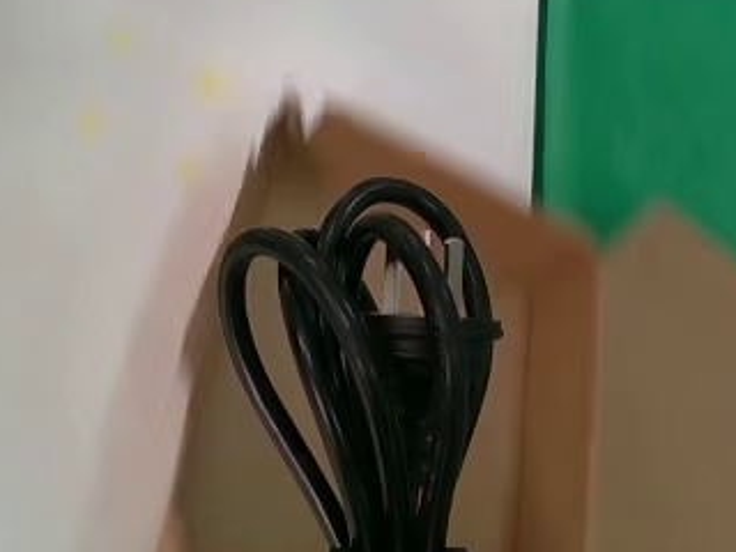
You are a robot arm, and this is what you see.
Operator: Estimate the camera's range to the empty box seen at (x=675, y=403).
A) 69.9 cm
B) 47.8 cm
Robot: B
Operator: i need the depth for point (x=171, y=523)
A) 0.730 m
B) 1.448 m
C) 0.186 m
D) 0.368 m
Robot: D
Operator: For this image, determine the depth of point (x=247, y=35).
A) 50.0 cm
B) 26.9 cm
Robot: A
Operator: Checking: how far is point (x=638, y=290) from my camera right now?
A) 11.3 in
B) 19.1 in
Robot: B
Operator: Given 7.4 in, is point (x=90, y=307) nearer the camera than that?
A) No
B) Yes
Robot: A
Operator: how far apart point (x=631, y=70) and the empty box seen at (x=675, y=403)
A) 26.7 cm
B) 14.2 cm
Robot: A
